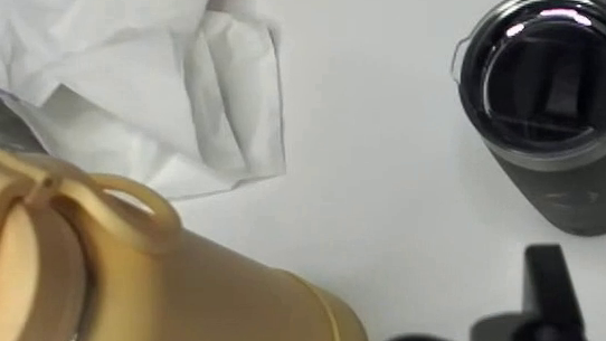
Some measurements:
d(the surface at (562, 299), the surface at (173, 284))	17.0 cm
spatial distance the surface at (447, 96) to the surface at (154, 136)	16.7 cm
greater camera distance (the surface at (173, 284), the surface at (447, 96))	the surface at (447, 96)
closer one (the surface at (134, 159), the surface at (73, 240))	the surface at (73, 240)
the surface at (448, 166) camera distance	45.5 cm
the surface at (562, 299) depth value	13.6 cm
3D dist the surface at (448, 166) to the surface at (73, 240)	24.5 cm
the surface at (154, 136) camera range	48.9 cm
